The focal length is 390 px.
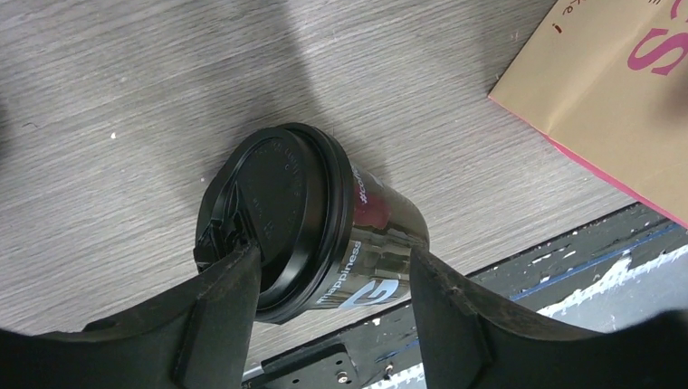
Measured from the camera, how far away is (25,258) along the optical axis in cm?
19.8

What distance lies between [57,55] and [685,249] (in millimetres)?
587

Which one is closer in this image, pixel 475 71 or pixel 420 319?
pixel 420 319

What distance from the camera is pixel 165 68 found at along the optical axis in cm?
16.9

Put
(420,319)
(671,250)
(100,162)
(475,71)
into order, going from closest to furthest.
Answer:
(420,319), (100,162), (475,71), (671,250)

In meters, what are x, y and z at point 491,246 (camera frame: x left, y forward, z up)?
(-0.122, 0.323, -0.043)

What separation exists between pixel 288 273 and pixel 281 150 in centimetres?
5.0

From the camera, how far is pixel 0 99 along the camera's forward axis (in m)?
0.156

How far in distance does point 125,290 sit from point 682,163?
0.910 ft

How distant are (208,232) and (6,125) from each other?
0.094 meters

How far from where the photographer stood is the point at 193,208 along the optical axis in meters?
0.213

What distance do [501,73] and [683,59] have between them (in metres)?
0.087

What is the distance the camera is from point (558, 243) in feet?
1.160

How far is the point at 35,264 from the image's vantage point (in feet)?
0.664

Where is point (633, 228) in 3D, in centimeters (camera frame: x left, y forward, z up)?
(-28.2, 38.0, -3.3)

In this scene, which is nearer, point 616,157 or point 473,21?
point 616,157

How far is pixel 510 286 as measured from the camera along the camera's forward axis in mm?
369

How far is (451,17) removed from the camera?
198 millimetres

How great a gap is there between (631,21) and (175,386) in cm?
21.9

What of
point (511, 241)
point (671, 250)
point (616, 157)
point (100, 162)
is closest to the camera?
point (616, 157)

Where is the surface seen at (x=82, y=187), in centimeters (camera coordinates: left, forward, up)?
(12.7, 18.7, 0.3)

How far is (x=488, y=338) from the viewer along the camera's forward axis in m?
0.067
